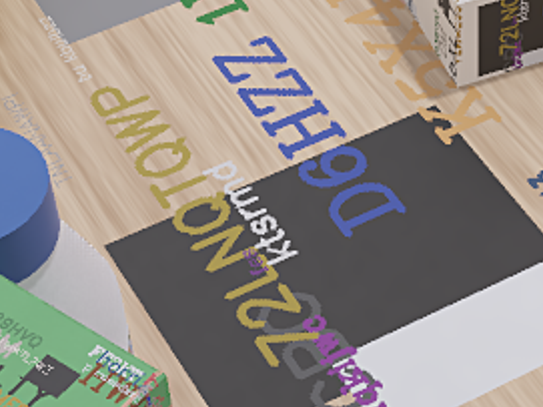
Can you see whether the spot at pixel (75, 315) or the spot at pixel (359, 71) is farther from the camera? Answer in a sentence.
Between the spot at pixel (75, 315) and the spot at pixel (359, 71), the more distant from the lens is the spot at pixel (359, 71).
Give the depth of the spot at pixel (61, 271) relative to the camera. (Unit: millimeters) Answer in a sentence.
The distance between the camera and the spot at pixel (61, 271) comes out to 373mm.
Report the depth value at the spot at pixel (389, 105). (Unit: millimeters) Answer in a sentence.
The spot at pixel (389, 105) lies at roughly 537mm from the camera.
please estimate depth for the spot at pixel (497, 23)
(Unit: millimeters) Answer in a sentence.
The distance between the lens and the spot at pixel (497, 23) is 527mm.
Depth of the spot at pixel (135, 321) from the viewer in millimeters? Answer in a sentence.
The estimated depth of the spot at pixel (135, 321) from the camera is 493mm.
